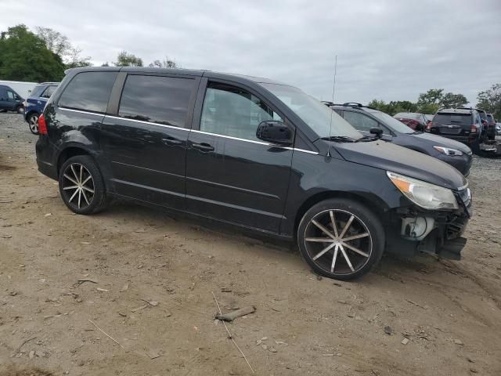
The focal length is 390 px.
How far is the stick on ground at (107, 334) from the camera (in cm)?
264.9
